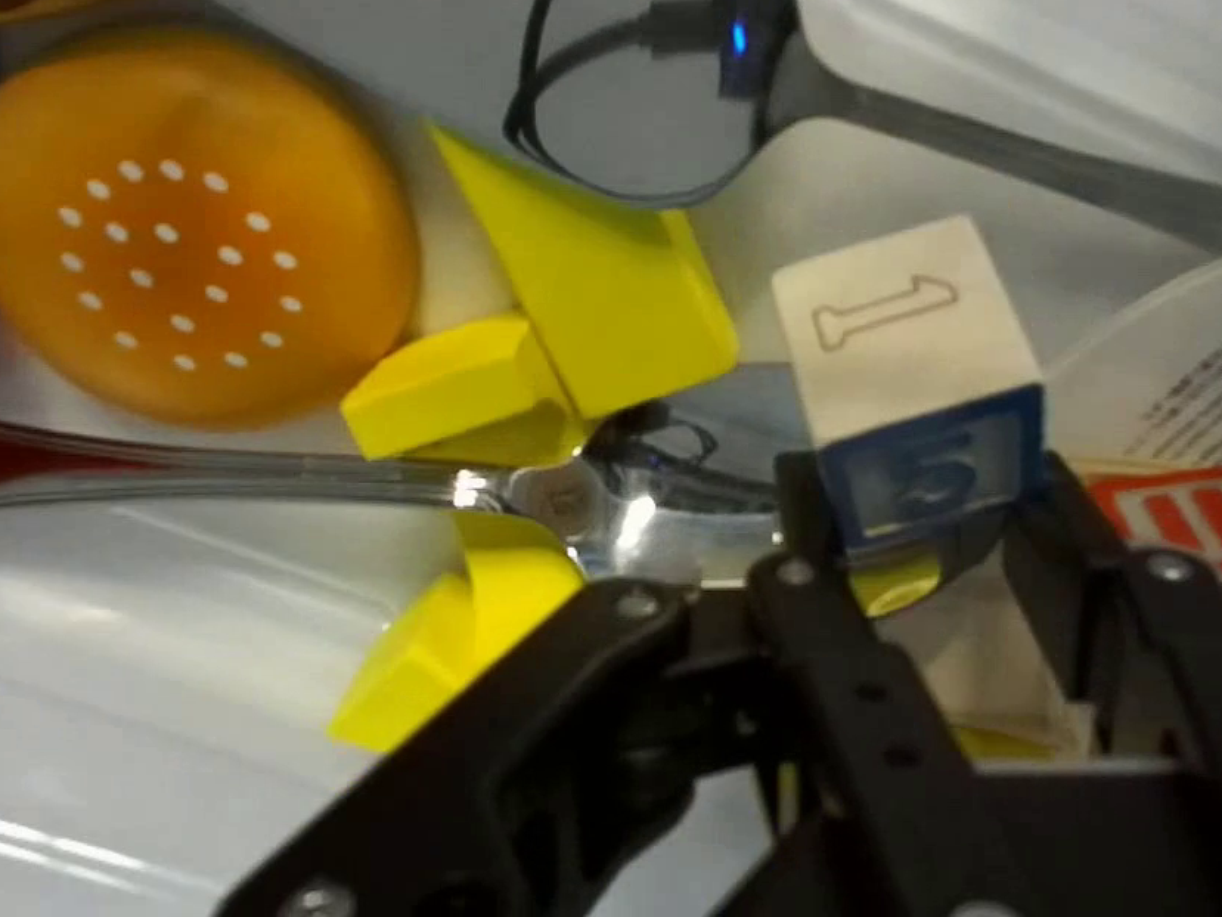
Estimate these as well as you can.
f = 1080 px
Planning a pinch grasp on the small wooden block: how wide is it, in cm? Format: JSON
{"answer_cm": 3.0}
Please report the distance between the lens and the slimmer utensil. I need it in cm. Format: JSON
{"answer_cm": 20.9}
Tell me the distance from the viewpoint to the orange disc. I need it in cm. Format: JSON
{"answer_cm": 17.4}
